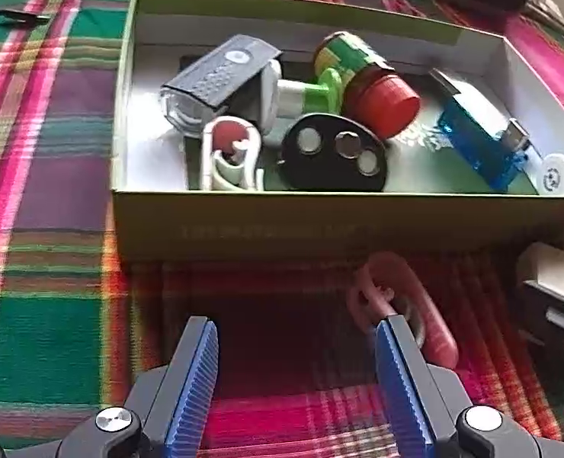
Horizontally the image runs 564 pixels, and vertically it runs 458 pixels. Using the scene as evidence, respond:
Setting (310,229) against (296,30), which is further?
(296,30)

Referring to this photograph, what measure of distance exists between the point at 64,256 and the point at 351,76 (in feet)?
0.496

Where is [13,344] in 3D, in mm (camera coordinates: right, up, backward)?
(-85, -37, -129)

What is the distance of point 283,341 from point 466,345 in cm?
7.1

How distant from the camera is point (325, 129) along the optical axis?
18.5 cm

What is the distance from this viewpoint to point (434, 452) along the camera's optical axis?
0.239 feet

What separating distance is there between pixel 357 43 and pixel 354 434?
181 mm

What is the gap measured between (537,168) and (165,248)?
21.8 centimetres

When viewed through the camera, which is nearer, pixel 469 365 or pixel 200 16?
pixel 469 365

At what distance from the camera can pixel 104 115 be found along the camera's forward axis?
0.200 meters

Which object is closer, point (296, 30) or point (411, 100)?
point (411, 100)

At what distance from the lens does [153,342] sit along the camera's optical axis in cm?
14.2

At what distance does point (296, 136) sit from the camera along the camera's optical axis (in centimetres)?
18.1

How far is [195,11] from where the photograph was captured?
22.9 centimetres

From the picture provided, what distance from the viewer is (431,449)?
0.241 ft

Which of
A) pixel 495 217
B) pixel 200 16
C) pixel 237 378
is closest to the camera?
pixel 237 378

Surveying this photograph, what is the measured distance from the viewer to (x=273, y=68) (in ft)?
0.623

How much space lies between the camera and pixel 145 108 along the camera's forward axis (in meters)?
0.205

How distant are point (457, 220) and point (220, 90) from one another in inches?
4.29

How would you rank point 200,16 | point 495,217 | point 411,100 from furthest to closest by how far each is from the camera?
1. point 200,16
2. point 411,100
3. point 495,217

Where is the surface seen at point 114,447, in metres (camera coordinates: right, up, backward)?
(-0.029, -0.038, -0.072)

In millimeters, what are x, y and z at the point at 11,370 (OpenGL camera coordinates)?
(-84, -45, -123)

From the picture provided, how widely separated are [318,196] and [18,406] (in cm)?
11.4
